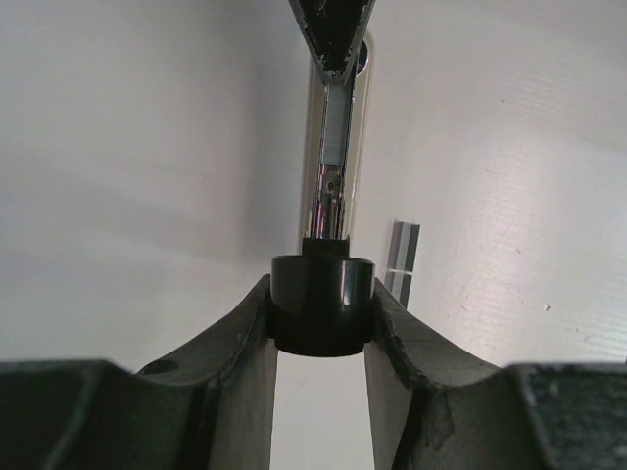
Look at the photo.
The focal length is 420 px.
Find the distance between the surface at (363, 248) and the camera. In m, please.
0.294m.
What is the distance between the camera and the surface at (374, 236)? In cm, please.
29.5cm.
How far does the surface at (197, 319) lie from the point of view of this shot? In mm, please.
288mm.
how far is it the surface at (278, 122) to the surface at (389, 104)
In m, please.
0.079m.
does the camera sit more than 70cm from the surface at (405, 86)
No.
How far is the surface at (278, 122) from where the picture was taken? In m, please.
0.294m.
